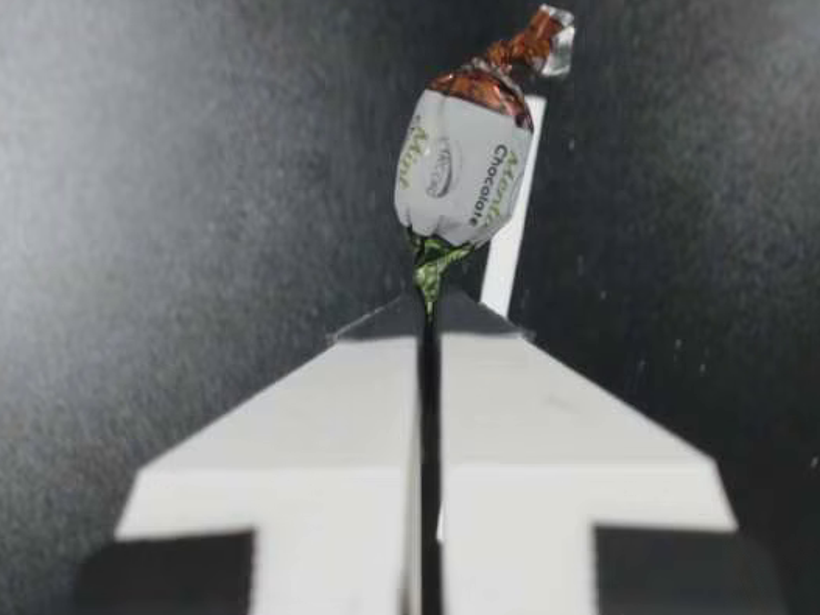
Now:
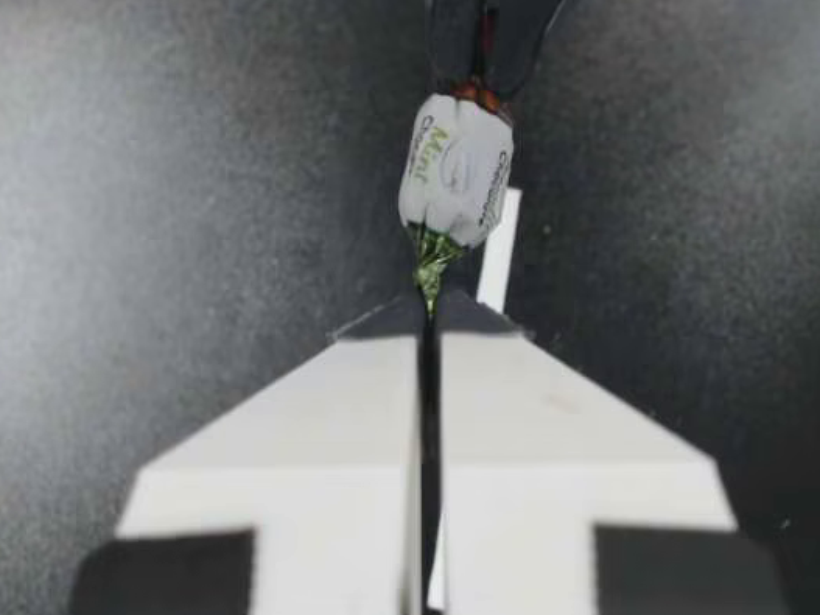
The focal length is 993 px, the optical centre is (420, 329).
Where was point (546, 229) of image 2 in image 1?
[572, 144]
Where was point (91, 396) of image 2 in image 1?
[84, 313]
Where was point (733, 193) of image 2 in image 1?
[774, 107]
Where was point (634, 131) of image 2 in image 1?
[669, 37]
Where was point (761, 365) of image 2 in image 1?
[796, 293]
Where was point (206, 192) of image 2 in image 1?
[206, 96]
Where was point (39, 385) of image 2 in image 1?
[30, 301]
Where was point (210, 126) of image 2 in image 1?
[211, 24]
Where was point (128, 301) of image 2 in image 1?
[123, 213]
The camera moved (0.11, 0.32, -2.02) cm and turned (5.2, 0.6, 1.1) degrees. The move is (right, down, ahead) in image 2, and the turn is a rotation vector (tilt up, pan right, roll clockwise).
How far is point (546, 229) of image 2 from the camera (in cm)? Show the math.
Same point in image 1: (572, 144)
Lens distortion: small
Corrected for the turn = (572, 144) rotated by (-5.2, -0.6, -1.1) degrees = (557, 233)
Disparity in x = 557 - 546 = 11 px
Pixels from centre = 557 - 420 = 137 px
Depth = (focal length · move right - pixels from centre · move ahead) / disparity = (993 · 0.11 - 137 · (-2.02)) / 11 = (109.23 - (-276.74)) / 11 = 385.97 / 11 = 35.1 cm
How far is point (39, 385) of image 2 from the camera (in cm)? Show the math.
Same point in image 1: (30, 301)
Lens distortion: small
Corrected for the turn = (30, 301) rotated by (-5.2, -0.6, -1.1) degrees = (18, 399)
Disparity in x = 18 - 39 = -21 px
Pixels from centre = 18 - 420 = -402 px
Depth = (focal length · move right - pixels from centre · move ahead) / disparity = (993 · 0.11 - (-402) · (-2.02)) / (-21) = (109.23 - 812.04) / (-21) = -702.81 / (-21) = 33.5 cm
